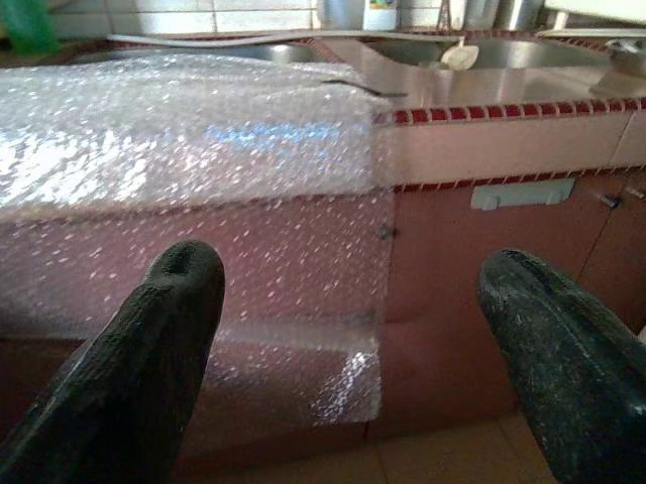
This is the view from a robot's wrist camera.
Note to self: check how much farther the spot at pixel (x=398, y=460) is from the camera than the spot at pixel (x=39, y=48). (in mm)
226 mm
Looking at this photo, what's the depth of the bubble wrap near (x=182, y=151)? (in mm)
325 mm
From where this photo was taken, how far away is the spot at pixel (x=21, y=34)? (in mm)
592 mm
The spot at pixel (x=246, y=202) from the spot at pixel (x=306, y=151), distance? (in mm)
67 mm
For the spot at pixel (x=506, y=295) and the spot at pixel (x=306, y=151), which is farther from the camera?
the spot at pixel (x=306, y=151)
